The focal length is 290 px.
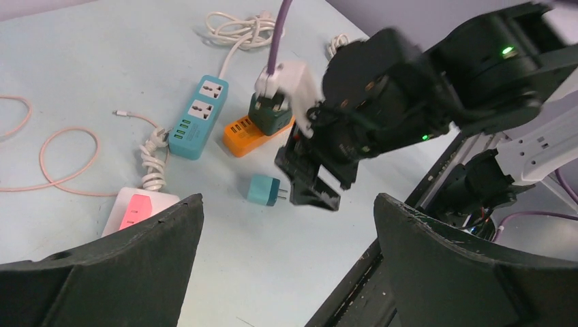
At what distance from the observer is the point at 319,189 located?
325 mm

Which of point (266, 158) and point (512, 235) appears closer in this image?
point (266, 158)

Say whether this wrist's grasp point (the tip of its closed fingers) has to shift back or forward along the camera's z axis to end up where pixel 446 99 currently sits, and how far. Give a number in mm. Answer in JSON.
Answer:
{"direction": "forward", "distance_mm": 69}

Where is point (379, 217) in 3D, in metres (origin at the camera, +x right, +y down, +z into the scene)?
(0.042, 0.026, 0.139)

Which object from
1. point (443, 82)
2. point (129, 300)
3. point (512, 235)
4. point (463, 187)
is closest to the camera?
point (129, 300)

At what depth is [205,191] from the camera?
45.2cm

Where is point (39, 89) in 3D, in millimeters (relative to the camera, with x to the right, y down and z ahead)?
(-396, -117, 458)

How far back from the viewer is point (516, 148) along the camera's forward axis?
0.424 m

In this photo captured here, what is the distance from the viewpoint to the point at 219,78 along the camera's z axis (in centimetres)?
55.9

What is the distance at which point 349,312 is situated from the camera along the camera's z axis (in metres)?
0.421

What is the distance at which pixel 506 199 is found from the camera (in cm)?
45.5

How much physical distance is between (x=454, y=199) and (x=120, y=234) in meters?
0.570

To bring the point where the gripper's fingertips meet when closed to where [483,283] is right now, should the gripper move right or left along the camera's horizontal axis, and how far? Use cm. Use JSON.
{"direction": "right", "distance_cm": 4.4}

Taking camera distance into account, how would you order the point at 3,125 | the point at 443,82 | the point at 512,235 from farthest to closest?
the point at 512,235
the point at 3,125
the point at 443,82

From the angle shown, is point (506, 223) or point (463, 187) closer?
point (463, 187)

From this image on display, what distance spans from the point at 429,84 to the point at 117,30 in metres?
0.592

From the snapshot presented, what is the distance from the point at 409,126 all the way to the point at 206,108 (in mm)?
346

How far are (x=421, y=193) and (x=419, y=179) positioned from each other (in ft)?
0.096

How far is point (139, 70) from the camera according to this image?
52.9cm

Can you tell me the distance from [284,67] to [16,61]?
1.590ft

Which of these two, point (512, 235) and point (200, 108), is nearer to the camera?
point (200, 108)

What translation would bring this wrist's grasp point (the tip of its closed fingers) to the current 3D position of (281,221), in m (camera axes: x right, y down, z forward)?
(-0.013, 0.071, 0.314)

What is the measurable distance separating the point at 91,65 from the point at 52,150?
0.176 m

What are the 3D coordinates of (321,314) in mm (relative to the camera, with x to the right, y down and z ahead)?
(43, 213, 412)

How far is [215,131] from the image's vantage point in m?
0.510

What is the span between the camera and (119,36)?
55.4 cm

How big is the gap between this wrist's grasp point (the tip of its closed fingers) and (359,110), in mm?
101
